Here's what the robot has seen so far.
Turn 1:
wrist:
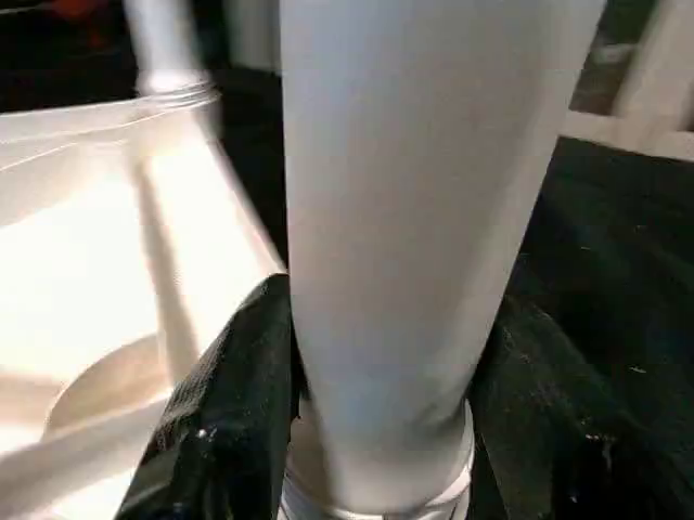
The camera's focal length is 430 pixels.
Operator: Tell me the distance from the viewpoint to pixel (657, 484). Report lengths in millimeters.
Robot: 47 mm
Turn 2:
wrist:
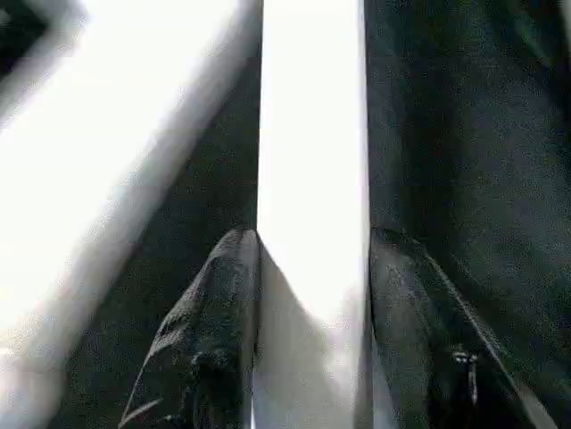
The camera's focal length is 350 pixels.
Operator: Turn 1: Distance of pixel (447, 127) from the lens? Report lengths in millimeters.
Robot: 48 mm
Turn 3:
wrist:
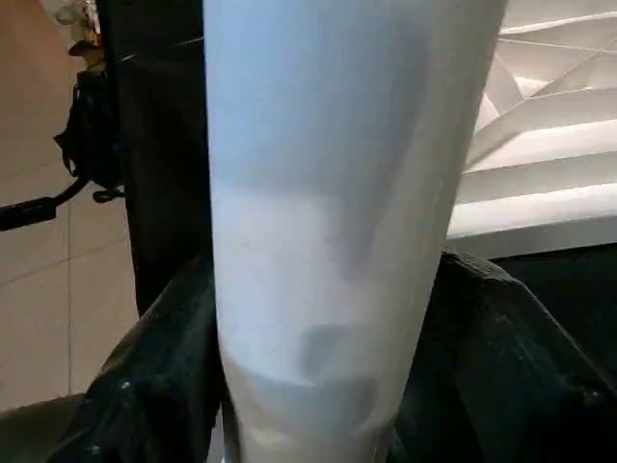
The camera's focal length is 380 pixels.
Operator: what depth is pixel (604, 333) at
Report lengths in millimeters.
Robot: 225 mm
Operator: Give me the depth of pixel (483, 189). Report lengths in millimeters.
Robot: 264 mm
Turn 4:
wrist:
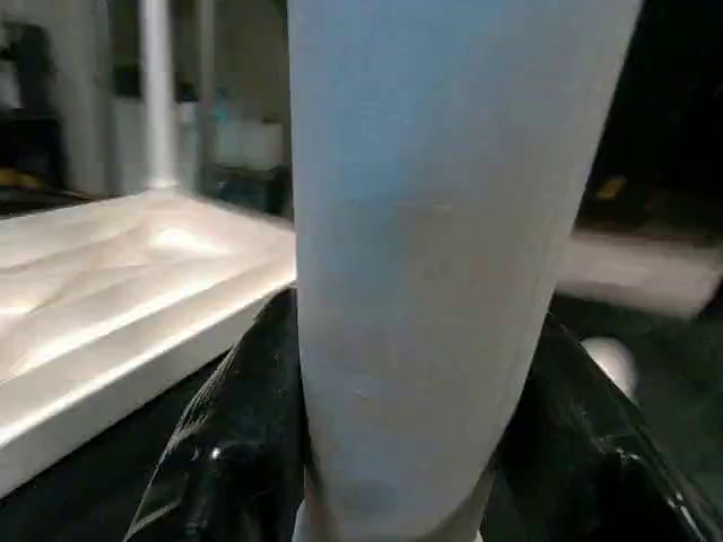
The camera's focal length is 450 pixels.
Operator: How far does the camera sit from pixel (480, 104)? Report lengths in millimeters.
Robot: 46 mm
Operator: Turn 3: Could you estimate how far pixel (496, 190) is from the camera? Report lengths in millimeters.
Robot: 263 mm
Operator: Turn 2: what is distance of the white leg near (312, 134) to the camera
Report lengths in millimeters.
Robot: 101 mm
